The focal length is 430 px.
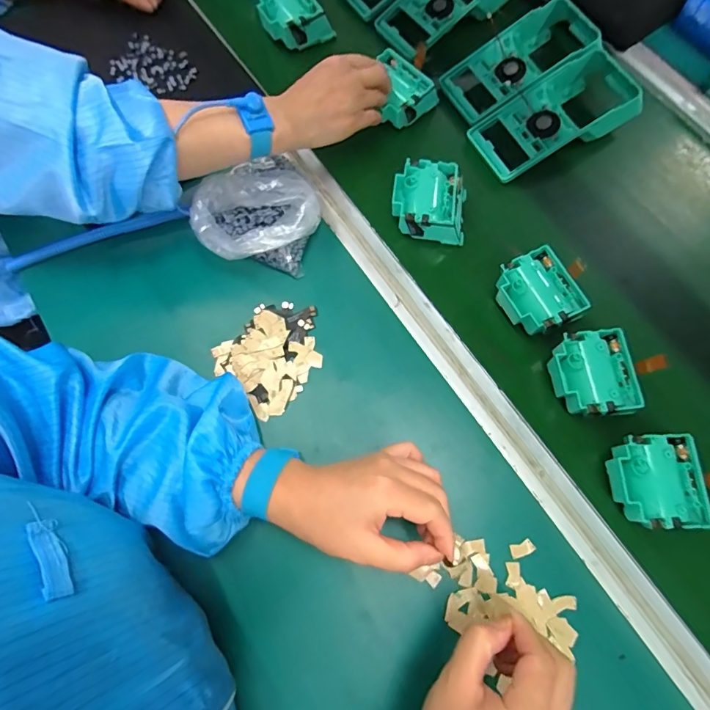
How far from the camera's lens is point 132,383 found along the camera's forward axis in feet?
1.206

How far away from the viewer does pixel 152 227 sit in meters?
0.461

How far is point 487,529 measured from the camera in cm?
37.0

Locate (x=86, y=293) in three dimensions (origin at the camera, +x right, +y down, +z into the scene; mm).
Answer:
(-301, -69, 481)

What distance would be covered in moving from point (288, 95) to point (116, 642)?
453mm

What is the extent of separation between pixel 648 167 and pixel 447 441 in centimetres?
40.8

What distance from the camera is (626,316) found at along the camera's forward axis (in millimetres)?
445

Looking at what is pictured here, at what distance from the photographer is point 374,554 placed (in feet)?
0.985

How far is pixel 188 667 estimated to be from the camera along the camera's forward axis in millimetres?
241

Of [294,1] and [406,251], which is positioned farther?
[294,1]

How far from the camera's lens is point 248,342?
41.7cm

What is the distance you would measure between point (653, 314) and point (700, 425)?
11.7 cm

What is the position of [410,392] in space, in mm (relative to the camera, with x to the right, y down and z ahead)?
(52, 36, 405)

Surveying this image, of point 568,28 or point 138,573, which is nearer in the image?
point 138,573

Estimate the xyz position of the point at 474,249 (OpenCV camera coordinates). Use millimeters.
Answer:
(129, -114, 462)

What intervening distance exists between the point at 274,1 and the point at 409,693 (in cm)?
74.9

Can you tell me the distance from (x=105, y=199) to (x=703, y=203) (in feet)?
2.026

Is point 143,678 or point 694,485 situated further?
point 694,485

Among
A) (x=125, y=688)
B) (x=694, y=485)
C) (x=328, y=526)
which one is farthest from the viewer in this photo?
(x=694, y=485)

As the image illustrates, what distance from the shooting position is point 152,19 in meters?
0.569

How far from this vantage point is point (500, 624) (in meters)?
0.302

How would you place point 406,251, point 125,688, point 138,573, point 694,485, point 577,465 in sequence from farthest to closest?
point 406,251
point 577,465
point 694,485
point 138,573
point 125,688

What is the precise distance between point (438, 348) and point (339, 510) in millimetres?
188
